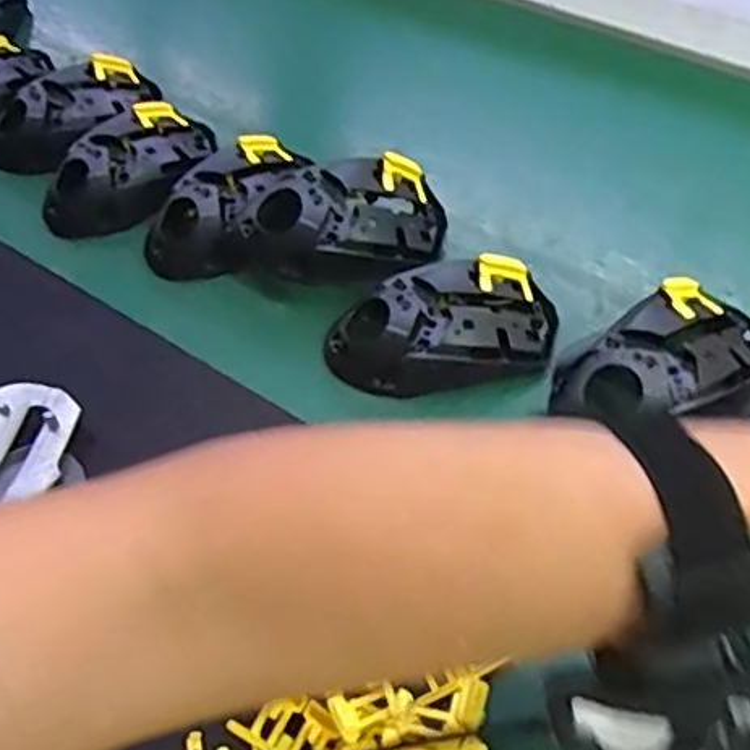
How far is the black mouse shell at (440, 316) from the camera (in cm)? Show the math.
Edges: (322, 351), (555, 309)
Physical span ≈ 12.1 cm
Apparent span = √((555 - 322)² + (351 - 309)²) = 237 px
Focal length ≈ 900 px
Distance = focal length × physical span / apparent span = 900 × 12.1 / 237 = 45.9 cm
